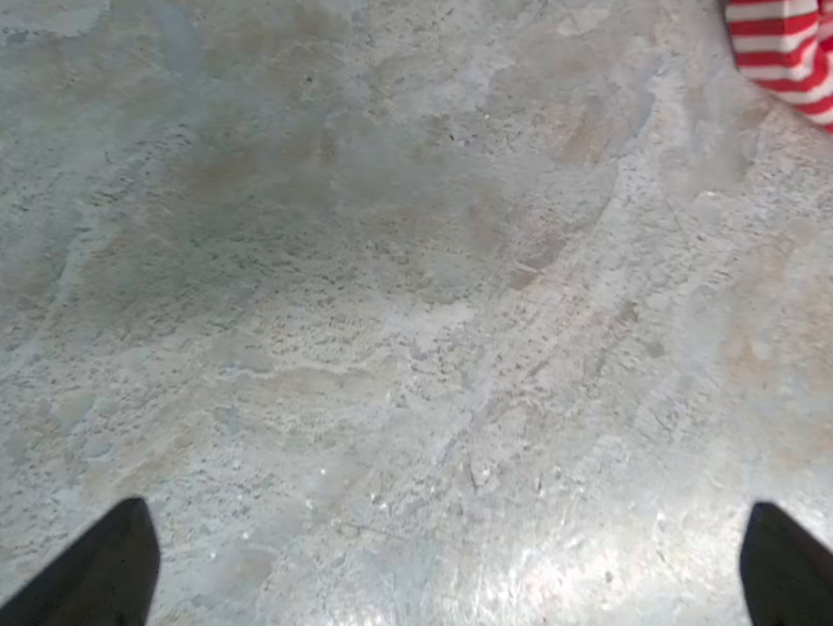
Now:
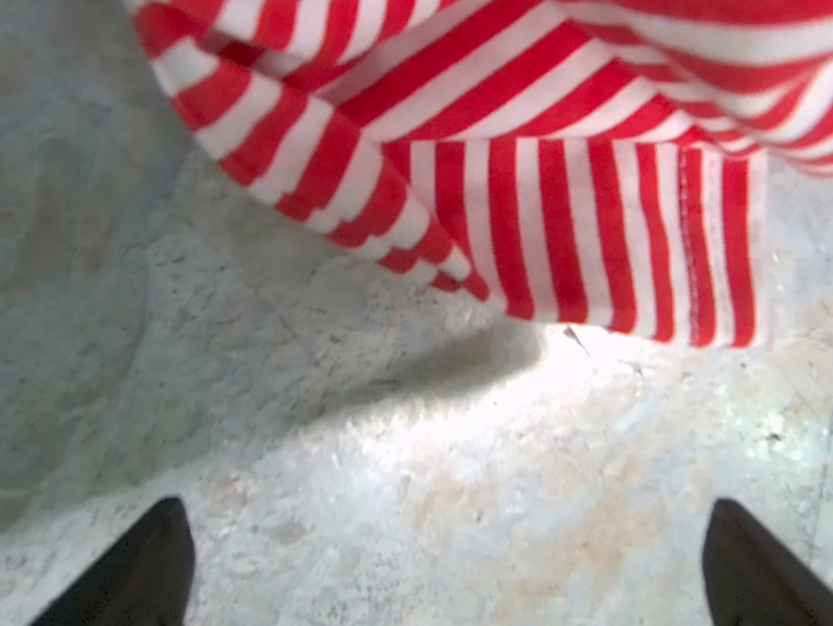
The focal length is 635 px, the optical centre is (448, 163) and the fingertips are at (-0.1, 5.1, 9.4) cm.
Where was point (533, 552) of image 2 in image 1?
[795, 427]
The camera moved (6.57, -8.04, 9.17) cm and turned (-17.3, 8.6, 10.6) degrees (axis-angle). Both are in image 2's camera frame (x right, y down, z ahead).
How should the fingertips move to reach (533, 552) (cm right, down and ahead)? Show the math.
In image 1: (795, 427)
Lens distortion: small
Corrected for the turn = (795, 427) rotated by (17.3, -8.6, -10.6) degrees = (684, 162)
Parallax in y = 162 - 552 = -390 px
Pixels from centre = 162 - 163 = -1 px
Depth = (focal length * move down - pixels from centre * move ahead) / parallax = (635 * (-8.04) - (-1) * 9.17) / (-390) = (-5105.4 - (-9.17)) / (-390) = -5096.23 / (-390) = 13.1 cm
Right of the camera ≈ 1.8 cm
Down from the camera ≈ 7.5 cm
Offset = (right, down, depth) - fingertips = (1.8, 7.5, 13.1) - (-0.1, 5.1, 9.4) = (1.9, 2.4, 3.7) cm
If I closed now, would that point be between the fingertips? no
